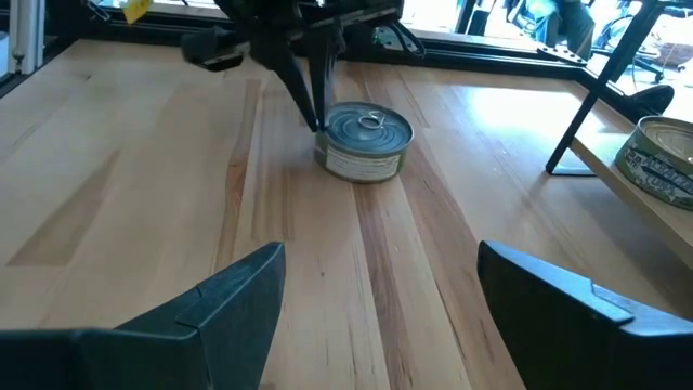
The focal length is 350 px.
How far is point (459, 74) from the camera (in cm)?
52.1
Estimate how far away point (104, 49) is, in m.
0.427
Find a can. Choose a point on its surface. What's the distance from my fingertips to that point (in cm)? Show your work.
Where the fingertips would meet: at (387, 256), depth ≈ 10.9 cm
Can: at (364, 140), depth ≈ 29.7 cm
Forward = object depth - fingertip depth = 29.7 - 10.9 = 18.8 cm
Right of the fingertips ≈ -0.1 cm
Down from the fingertips ≈ -6.6 cm
Total distance = √(forward² + right² + down²) = √(18.8² + (-0.1)² + (-6.6)²) = 19.9 cm
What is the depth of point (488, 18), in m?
2.717
